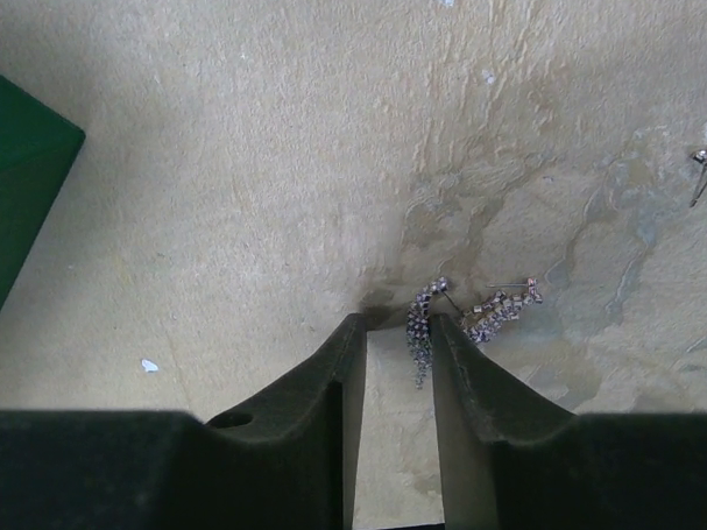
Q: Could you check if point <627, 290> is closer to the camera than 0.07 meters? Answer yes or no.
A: no
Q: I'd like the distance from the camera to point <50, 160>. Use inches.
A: 5.2 inches
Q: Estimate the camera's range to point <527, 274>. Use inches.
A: 5.4 inches
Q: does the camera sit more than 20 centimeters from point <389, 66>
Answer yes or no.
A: no
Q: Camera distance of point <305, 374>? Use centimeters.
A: 9.9 centimeters
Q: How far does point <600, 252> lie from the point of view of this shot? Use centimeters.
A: 13.1 centimeters
